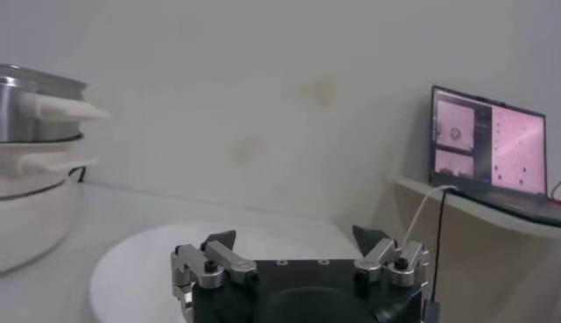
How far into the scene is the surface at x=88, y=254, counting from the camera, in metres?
Looks like 0.381 m.
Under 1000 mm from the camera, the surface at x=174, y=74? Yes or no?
yes
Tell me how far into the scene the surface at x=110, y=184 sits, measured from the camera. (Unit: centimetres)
64.8 cm, roughly.
